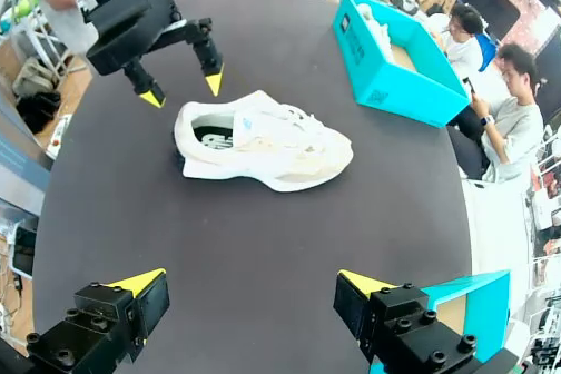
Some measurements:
**width check, the shoe at (265, 140) vs 8 centimeters: is it wider
Reply YES or NO.**
YES

**What is the distance between the camera and the shoe at (265, 140)?**
30.0 centimeters

